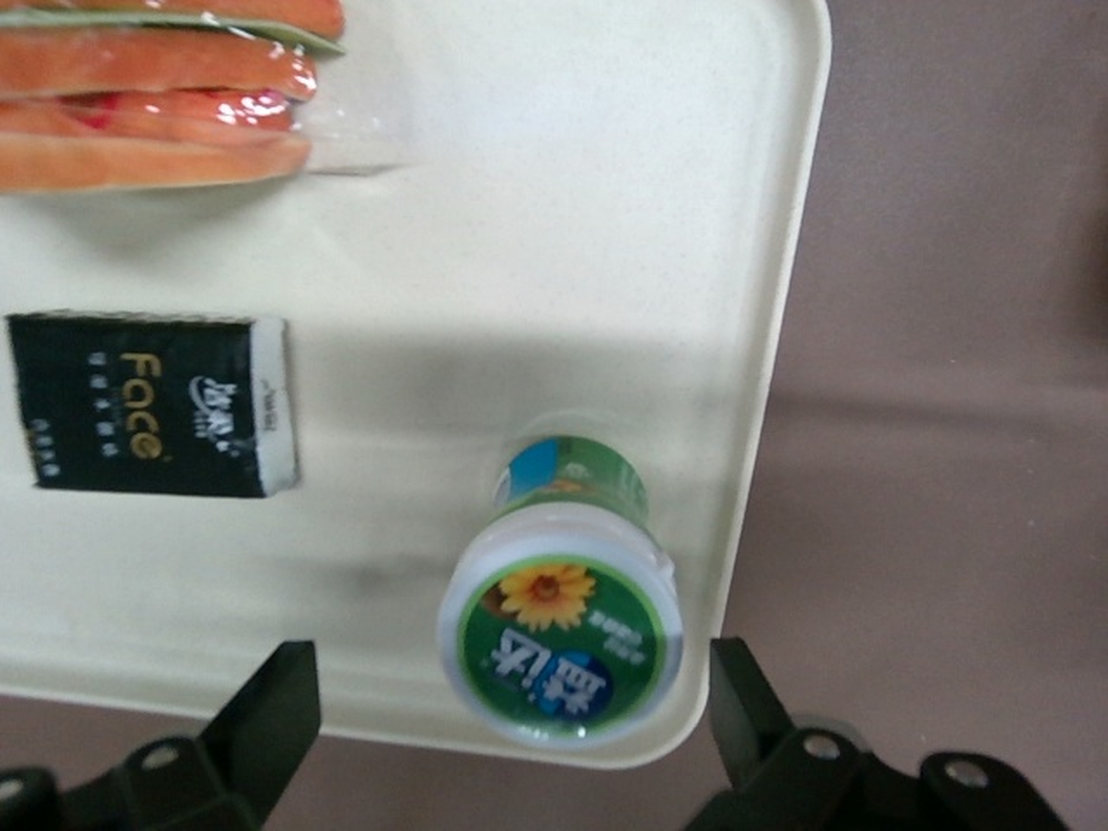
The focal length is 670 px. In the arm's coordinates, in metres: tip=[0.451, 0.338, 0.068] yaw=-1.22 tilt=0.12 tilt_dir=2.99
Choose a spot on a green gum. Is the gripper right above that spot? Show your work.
Green gum: pixel (558, 629)
Spot straight below the gripper: (519, 645)
Gap right in the image ≈ 0.010 m
Gap up in the image ≈ 0.009 m
Image right, in the arm's axes = (cos(yaw), sin(yaw)) = (cos(-1.22), sin(-1.22)) = (0.344, -0.939)
Image up, in the arm's axes = (-sin(yaw), cos(yaw)) = (0.939, 0.344)
Move = gap right × image right + gap up × image up = 0.010 × (0.344, -0.939) + 0.009 × (0.939, 0.344) = (0.012, -0.006) m
Goal = tip + move = (0.451, 0.338) + (0.012, -0.006) = (0.463, 0.332) m
Distance to move = √(0.012² + (-0.006)²) = 0.013 m
Lined up (within 0.02 m)? 0.013 < 0.02, so yes
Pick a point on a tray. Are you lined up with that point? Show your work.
Tray: pixel (521, 260)
Spot straight below the gripper: (519, 645)
Gap right in the image ≈ -0.005 m
Gap up in the image ≈ 0.087 m
Image right, in the arm's axes = (cos(yaw), sin(yaw)) = (cos(-1.22), sin(-1.22)) = (0.344, -0.939)
Image up, in the arm's axes = (-sin(yaw), cos(yaw)) = (0.939, 0.344)
Move = gap right × image right + gap up × image up = -0.005 × (0.344, -0.939) + 0.087 × (0.939, 0.344) = (0.080, 0.035) m
Goal = tip + move = (0.451, 0.338) + (0.080, 0.035) = (0.531, 0.373) m
Distance to move = √(0.080² + 0.035²) = 0.087 m
Lined up (within 0.02 m)? 0.087 ≥ 0.02, so no
